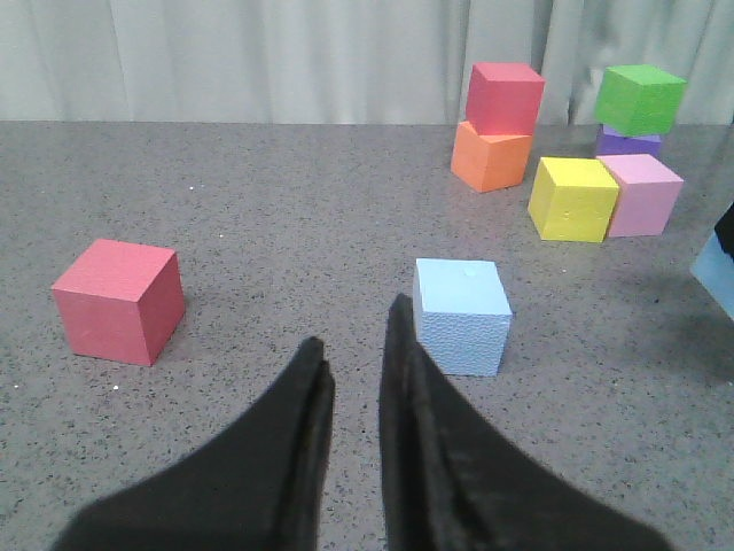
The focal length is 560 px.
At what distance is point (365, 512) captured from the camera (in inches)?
12.56

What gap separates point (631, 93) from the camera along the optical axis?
2.008 feet

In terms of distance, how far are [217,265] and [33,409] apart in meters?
0.180

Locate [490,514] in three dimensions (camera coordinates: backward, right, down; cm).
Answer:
(-6.3, 1.4, 2.9)

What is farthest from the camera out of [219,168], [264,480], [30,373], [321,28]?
[321,28]

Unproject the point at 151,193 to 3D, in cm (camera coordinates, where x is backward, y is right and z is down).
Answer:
(-59.8, -22.8, -6.0)

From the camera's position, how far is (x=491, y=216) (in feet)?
1.939

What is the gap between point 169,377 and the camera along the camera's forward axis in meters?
0.392

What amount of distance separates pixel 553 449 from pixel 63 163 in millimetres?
585

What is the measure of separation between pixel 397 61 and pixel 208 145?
0.872ft

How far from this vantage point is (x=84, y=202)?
1.891 feet

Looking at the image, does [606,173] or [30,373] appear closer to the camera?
[30,373]

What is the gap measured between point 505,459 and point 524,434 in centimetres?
31.8

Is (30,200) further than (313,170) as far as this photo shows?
No

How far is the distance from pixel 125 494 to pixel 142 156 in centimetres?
66.2

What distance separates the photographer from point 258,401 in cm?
9.1

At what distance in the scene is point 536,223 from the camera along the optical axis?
575 millimetres

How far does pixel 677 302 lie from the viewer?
0.487 metres

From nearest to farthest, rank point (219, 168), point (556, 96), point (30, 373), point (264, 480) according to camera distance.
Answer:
point (264, 480)
point (30, 373)
point (219, 168)
point (556, 96)

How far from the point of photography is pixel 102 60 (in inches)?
27.58

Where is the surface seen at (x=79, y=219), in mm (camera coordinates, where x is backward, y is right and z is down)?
(-550, -280, -29)

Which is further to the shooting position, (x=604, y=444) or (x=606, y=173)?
(x=606, y=173)

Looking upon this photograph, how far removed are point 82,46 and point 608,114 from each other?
2.071 ft
